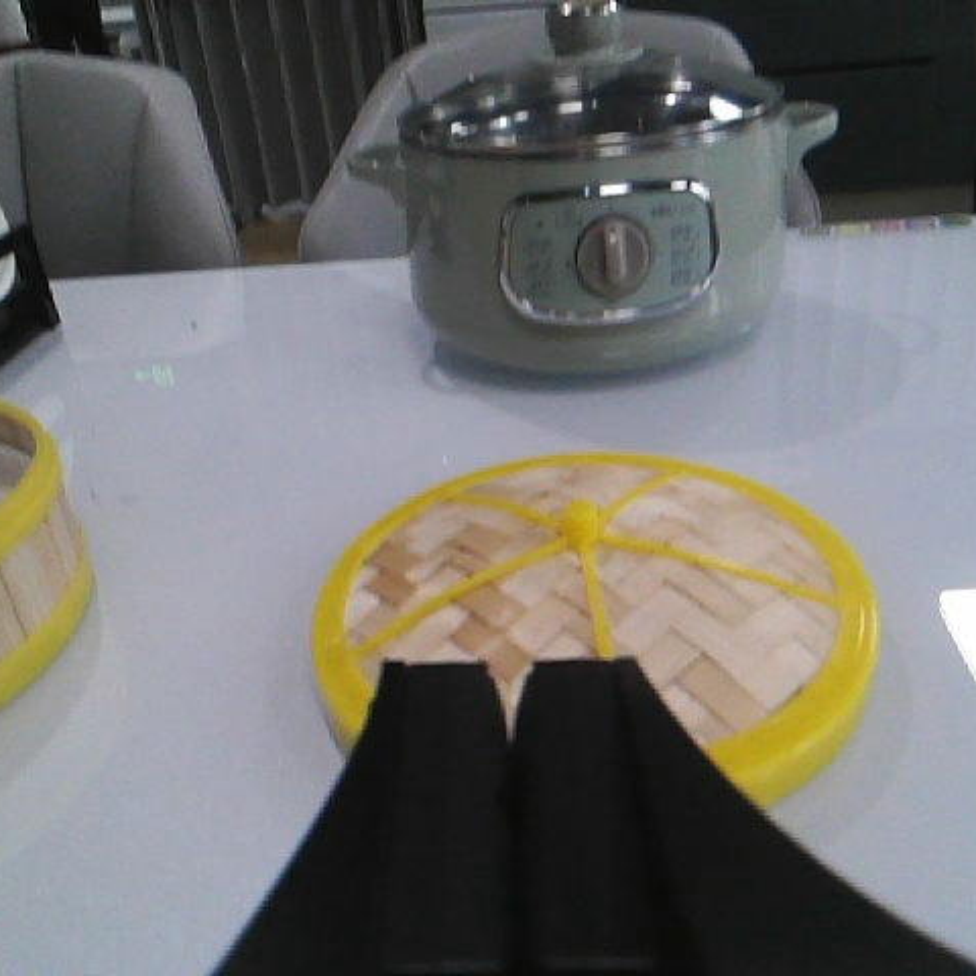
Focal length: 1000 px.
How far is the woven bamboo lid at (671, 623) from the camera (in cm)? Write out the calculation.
True size ≈ 21.4 cm
Endpoints: (333, 574), (876, 654)
Size in the image = √((876 − 333)² + (654 − 574)²) = 549 px
Depth = focal length × true size ÷ size in the image = 1000 × 21.4 ÷ 549 = 39.0 cm
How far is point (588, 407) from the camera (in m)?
0.590
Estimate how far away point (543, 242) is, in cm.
55.0
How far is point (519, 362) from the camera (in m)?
0.602
